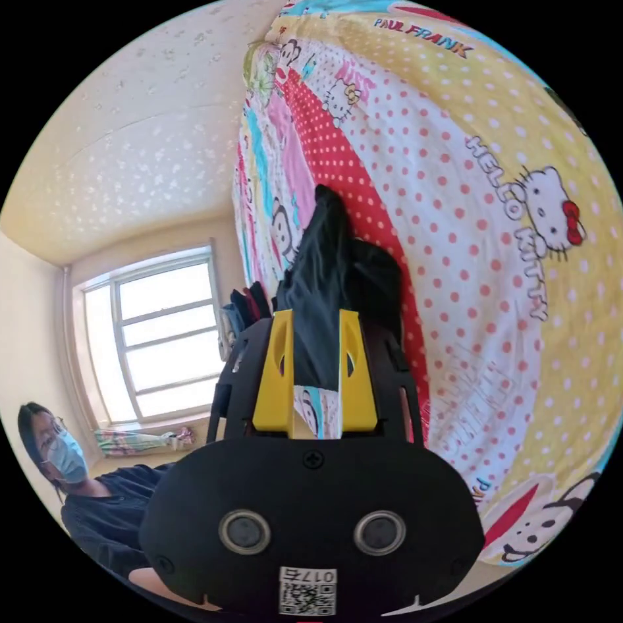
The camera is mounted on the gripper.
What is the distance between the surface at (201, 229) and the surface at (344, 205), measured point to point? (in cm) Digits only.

175.4

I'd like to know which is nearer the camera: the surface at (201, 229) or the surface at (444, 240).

surface at (444, 240)

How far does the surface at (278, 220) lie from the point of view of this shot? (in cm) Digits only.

40.8

